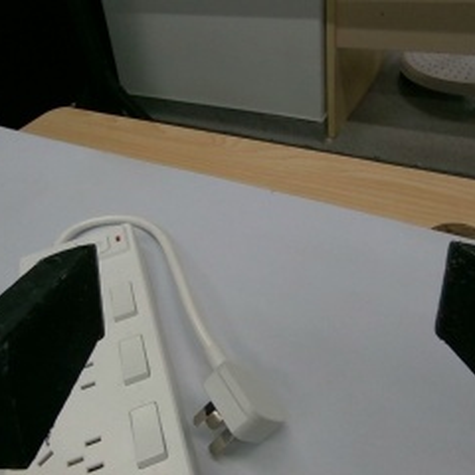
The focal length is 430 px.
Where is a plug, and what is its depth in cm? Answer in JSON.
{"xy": [244, 412], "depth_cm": 19.7}
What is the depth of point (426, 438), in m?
0.21
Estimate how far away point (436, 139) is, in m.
1.41
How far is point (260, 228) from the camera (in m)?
0.34
